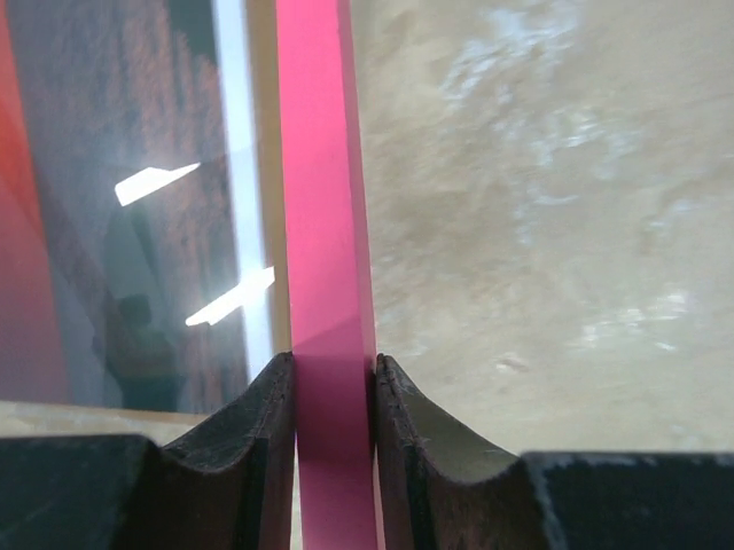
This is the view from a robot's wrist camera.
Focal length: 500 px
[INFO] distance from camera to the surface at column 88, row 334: 0.314 m
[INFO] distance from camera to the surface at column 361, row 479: 0.120 m
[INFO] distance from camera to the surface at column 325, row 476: 0.120 m
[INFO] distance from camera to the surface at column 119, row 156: 0.285 m
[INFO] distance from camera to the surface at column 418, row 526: 0.065 m
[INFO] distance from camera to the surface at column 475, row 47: 0.241 m
